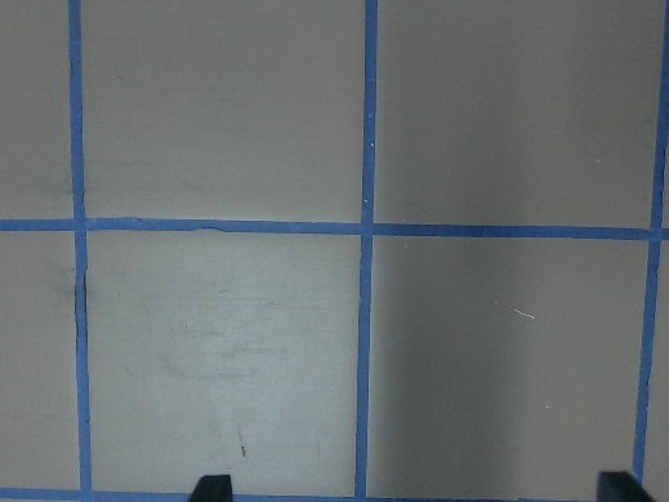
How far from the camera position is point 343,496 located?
517 mm

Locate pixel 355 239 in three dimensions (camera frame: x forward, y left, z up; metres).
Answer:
(0.502, -0.017, 0.010)

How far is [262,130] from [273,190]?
0.049 meters

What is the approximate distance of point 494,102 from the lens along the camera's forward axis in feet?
1.598

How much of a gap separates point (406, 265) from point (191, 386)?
0.213 m

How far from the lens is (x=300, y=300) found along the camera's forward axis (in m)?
0.508

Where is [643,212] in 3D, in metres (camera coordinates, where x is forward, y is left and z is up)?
(0.485, -0.258, 0.032)

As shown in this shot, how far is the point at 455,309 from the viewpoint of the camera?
500mm

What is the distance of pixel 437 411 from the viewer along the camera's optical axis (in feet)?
1.663

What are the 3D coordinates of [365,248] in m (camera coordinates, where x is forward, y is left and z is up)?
(0.501, -0.026, 0.002)

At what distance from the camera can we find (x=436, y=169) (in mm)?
494

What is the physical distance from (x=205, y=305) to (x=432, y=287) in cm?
19.3

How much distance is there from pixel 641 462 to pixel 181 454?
0.401 meters

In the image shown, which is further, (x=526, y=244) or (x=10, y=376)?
(x=10, y=376)

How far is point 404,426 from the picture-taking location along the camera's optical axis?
51.0 cm

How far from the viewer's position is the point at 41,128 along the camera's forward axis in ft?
1.675

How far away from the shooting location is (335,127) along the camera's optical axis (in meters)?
0.496

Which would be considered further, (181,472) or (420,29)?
(181,472)

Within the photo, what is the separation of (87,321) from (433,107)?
344 mm

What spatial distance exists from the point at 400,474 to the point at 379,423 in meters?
0.049
